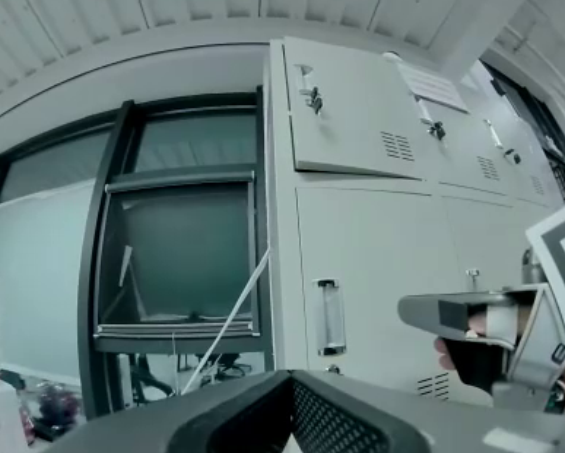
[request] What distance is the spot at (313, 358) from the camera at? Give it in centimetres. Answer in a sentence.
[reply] The spot at (313, 358) appears at a camera distance of 25.8 centimetres.
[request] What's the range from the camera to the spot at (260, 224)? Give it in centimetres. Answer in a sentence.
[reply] Relative to the camera, the spot at (260, 224) sits at a depth of 107.8 centimetres.
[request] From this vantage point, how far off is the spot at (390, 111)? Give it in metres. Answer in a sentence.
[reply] The z-distance from the camera to the spot at (390, 111) is 0.443 metres.
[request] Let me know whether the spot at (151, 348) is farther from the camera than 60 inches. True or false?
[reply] False.
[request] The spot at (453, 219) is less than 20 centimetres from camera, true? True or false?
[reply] False.
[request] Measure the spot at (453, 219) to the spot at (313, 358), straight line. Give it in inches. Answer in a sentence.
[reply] The estimated distance from the spot at (313, 358) to the spot at (453, 219) is 14.3 inches.
